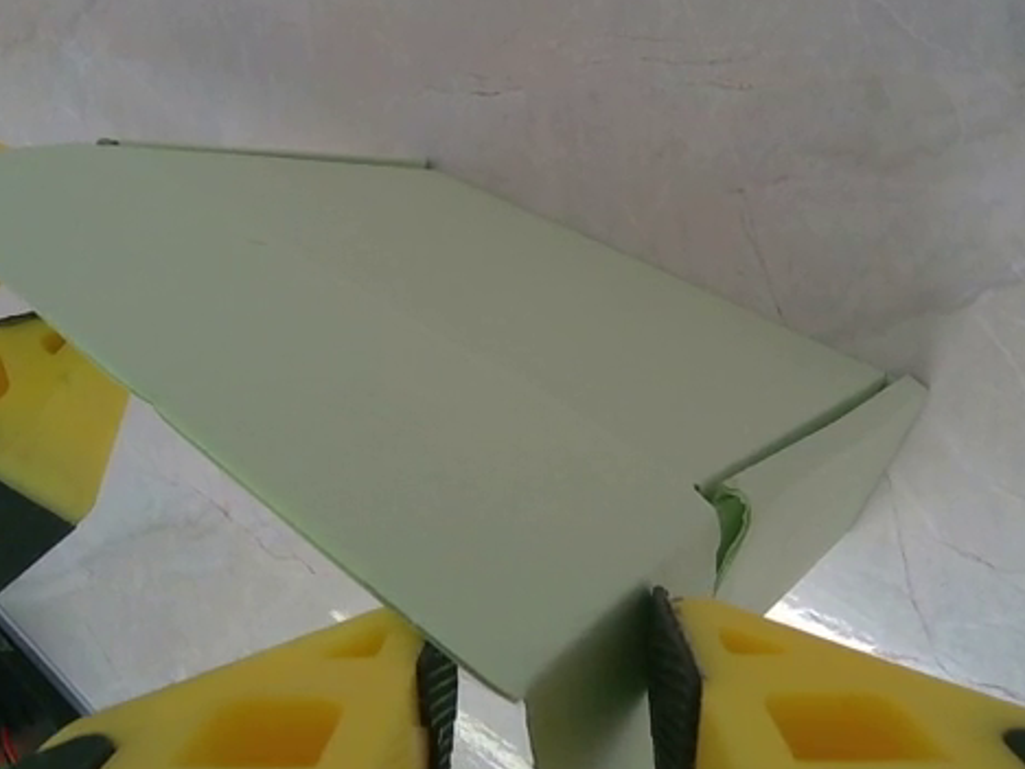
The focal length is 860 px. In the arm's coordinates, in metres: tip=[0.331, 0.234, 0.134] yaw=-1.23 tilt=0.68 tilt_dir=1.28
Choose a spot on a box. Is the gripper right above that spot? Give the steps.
Box: at (417, 382)
Where the gripper would land: (844, 432)
Offset right in the image ≈ -0.030 m
Offset up in the image ≈ 0.024 m
Image right, in the arm's axes = (cos(yaw), sin(yaw)) = (cos(-1.23), sin(-1.23)) = (0.334, -0.942)
Image up, in the arm's axes = (-sin(yaw), cos(yaw)) = (0.942, 0.334)
Move = offset right · image right + offset up · image up = -0.030 · (0.334, -0.942) + 0.024 · (0.942, 0.334) = (0.013, 0.036) m
New position = tip + move = (0.331, 0.234) + (0.013, 0.036) = (0.344, 0.270) m
Length of the move = √(0.013² + 0.036²) = 0.038 m
Lined up (within 0.02 m)? 0.038 ≥ 0.02, so no
